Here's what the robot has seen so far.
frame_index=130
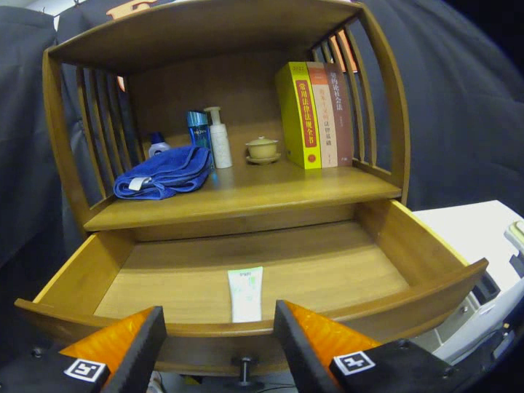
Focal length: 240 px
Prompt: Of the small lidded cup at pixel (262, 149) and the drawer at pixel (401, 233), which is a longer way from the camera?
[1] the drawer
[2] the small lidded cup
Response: [2]

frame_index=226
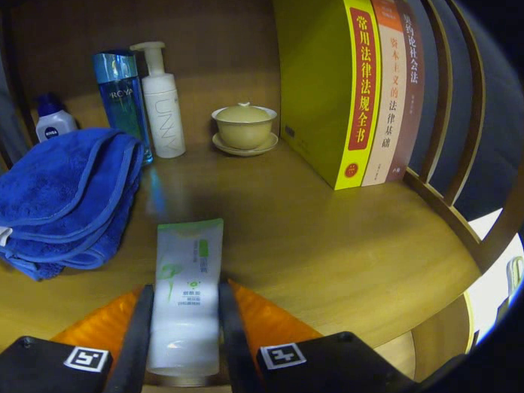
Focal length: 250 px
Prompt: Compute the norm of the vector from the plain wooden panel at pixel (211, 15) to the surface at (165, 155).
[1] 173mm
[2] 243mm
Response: [2]

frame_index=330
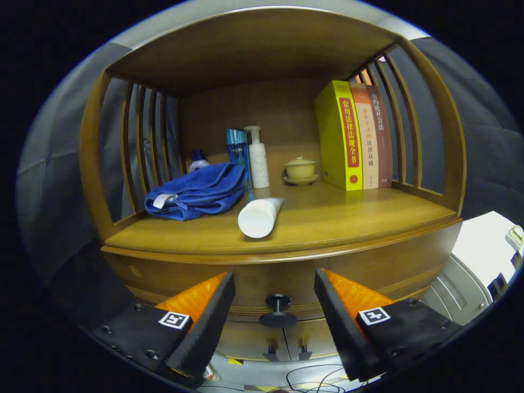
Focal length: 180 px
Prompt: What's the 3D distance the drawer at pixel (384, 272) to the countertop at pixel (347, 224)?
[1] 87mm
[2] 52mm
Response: [1]

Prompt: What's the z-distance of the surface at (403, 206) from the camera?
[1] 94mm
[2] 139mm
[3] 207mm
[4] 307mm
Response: [3]

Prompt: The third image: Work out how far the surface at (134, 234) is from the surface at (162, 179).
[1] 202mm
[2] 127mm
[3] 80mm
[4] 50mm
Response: [1]

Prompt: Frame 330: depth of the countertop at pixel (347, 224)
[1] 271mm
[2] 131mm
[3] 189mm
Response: [3]

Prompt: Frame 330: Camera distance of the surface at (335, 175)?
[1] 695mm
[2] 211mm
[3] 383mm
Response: [3]

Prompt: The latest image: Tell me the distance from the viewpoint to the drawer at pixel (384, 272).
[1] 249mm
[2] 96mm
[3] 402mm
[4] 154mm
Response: [4]

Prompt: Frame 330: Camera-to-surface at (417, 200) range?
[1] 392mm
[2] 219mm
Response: [2]

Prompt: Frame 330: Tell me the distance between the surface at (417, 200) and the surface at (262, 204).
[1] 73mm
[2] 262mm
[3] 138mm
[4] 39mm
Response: [2]

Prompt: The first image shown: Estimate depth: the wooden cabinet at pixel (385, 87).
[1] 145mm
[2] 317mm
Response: [2]

